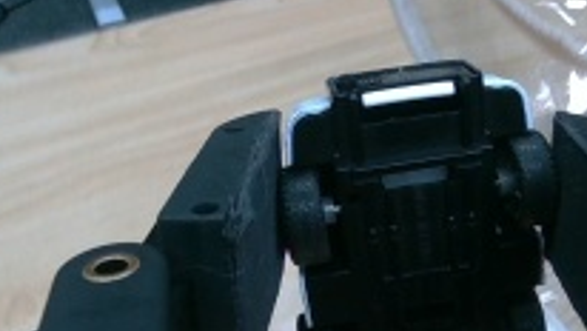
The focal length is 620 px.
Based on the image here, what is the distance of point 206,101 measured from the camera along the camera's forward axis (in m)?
0.345

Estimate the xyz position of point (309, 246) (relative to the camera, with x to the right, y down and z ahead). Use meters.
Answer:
(0.003, 0.014, 0.105)

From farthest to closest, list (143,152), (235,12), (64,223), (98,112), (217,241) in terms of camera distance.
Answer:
1. (235,12)
2. (98,112)
3. (143,152)
4. (64,223)
5. (217,241)

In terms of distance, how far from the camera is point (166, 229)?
0.083 metres

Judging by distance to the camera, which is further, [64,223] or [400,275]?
[64,223]

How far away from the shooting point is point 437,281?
10.4 centimetres

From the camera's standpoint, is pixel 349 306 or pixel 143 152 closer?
pixel 349 306

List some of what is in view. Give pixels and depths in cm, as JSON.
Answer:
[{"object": "tabletop", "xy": [21, 204], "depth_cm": 29.3}, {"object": "small black toy car", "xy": [417, 232], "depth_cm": 10.2}]

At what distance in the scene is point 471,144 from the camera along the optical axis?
0.335 feet

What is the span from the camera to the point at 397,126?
10.3 centimetres

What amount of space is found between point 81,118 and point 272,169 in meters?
0.255

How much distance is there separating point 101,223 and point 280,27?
0.179 meters

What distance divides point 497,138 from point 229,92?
0.825ft

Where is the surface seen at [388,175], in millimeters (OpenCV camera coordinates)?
(16, 2, 103)

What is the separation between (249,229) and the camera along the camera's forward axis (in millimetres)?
89

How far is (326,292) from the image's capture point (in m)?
0.106

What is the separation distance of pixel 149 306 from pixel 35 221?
0.767ft

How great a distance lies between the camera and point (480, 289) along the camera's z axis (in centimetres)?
10.6
